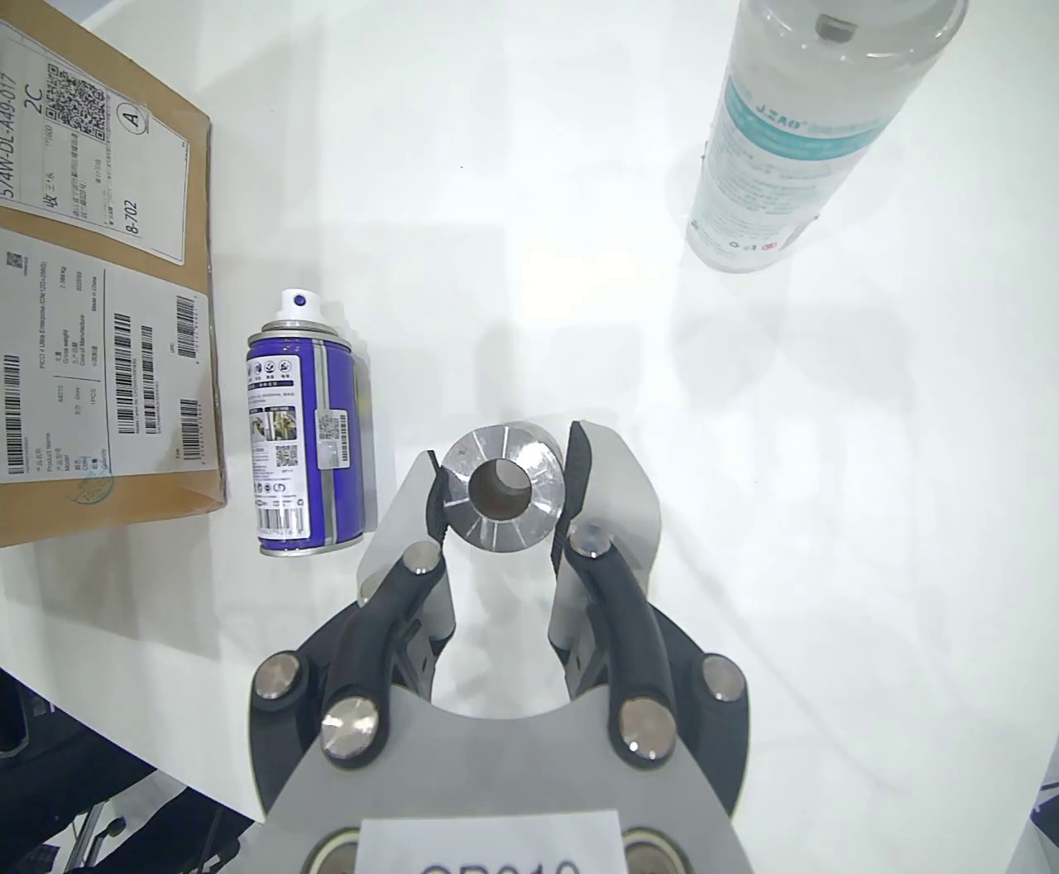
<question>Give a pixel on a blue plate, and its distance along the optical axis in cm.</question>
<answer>not in frame</answer>
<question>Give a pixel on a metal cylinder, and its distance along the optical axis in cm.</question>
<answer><538, 469>, 11 cm</answer>
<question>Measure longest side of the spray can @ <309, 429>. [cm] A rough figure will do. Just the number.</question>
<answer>12</answer>
